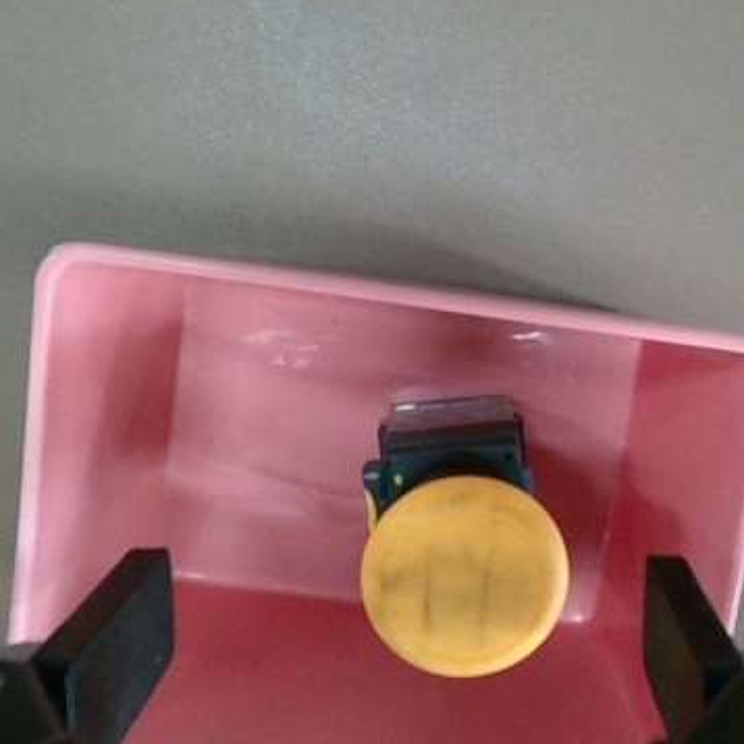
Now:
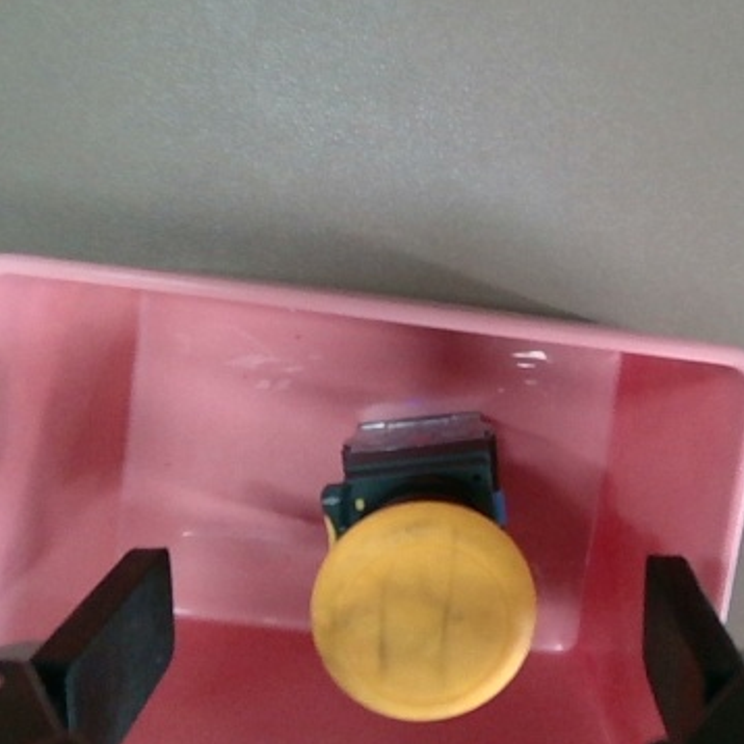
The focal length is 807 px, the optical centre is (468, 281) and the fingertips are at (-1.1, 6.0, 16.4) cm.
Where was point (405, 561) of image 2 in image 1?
[449, 530]
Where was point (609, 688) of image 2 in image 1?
[626, 658]
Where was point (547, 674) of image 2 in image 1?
[570, 642]
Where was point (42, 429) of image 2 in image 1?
[103, 408]
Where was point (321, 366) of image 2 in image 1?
[357, 350]
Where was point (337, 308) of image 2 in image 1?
[373, 295]
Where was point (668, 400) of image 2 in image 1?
[687, 385]
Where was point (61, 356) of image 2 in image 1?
[120, 339]
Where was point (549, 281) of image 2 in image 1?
[574, 271]
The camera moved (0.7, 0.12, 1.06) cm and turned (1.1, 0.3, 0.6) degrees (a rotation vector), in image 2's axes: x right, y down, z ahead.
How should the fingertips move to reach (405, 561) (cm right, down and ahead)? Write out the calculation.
Match in image 1: (449, 530)
Lens distortion: small
With the camera's turn undone = (449, 530) rotated by (-1.1, -0.3, -0.6) degrees = (447, 547)
Disparity in x = 447 − 405 = 42 px
Pixels from centre = 447 − 468 = -21 px
Depth = (focal length × move right − pixels from centre × move ahead) / disparity = (807 × 0.7 − (-21) × 1.06) / 42 = (564.9 − (-22.26)) / 42 = 587.16 / 42 = 14.0 cm
Right of the camera = (x − centre x) × depth / focal length = (405 − 468) × 14.0 / 807 = -1.1 cm
Down from the camera = (y − centre y) × depth / focal length = (561 − 281) × 14.0 / 807 = 4.9 cm
From the fingertips = (right, down, depth) − fingertips = (-1.1, 4.9, 14.0) − (-1.1, 6.0, 16.4) = (0.0, -1.1, -2.4) cm
Between the fingers? maybe
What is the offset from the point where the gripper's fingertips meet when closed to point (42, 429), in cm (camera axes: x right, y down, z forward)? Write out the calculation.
Match in image 1: (103, 408)
Lens distortion: small
With the camera's turn undone = (103, 408) rotated by (-1.1, -0.3, -0.6) degrees = (98, 428)
Disparity in x = 98 − 42 = 56 px
Pixels from centre = 98 − 468 = -370 px
Depth = (focal length × move right − pixels from centre × move ahead) / disparity = (807 × 0.7 − (-370) × 1.06) / 56 = (564.9 − (-392.2)) / 56 = 957.1 / 56 = 17.1 cm
Right of the camera = (x − centre x) × depth / focal length = (42 − 468) × 17.1 / 807 = -9.0 cm
Down from the camera = (y − centre y) × depth / focal length = (429 − 281) × 17.1 / 807 = 3.1 cm
From the fingertips = (right, down, depth) − fingertips = (-9.0, 3.1, 17.1) − (-1.1, 6.0, 16.4) = (-7.9, -2.9, 0.7) cm
Between the fingers? no
